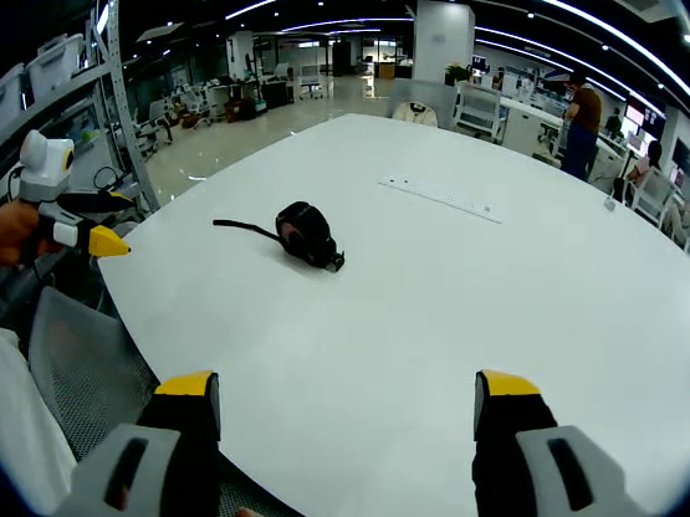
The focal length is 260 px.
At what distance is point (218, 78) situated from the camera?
4.060 metres

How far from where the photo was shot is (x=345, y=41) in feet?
15.546

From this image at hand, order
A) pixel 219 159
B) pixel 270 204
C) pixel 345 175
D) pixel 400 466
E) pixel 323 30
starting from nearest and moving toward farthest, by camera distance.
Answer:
pixel 400 466
pixel 270 204
pixel 345 175
pixel 219 159
pixel 323 30

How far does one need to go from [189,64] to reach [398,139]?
592.3 cm

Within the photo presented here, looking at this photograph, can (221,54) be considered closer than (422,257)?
No

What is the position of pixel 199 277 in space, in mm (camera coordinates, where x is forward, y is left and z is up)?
(383, 238, -33)

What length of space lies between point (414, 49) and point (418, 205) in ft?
18.621

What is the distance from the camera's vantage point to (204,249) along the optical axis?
0.434m

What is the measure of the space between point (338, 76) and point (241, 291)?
648.7 cm

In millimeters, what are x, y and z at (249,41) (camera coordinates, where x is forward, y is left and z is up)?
(3914, 2086, 4613)

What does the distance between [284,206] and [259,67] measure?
566.1 centimetres

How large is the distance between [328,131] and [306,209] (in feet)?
2.196

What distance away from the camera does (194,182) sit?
7.694 ft

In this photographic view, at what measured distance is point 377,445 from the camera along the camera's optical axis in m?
0.214

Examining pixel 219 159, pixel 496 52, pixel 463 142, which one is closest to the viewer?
pixel 463 142

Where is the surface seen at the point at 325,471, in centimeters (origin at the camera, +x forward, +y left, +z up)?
(19.5, 2.1, -20.9)

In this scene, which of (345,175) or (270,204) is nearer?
(270,204)

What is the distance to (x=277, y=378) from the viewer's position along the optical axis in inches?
10.64

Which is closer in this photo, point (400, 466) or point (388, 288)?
point (400, 466)

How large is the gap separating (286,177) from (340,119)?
1.863 ft

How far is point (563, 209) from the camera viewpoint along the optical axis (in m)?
0.525

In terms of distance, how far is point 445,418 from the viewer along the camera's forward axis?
229mm

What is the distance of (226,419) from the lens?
0.230 m
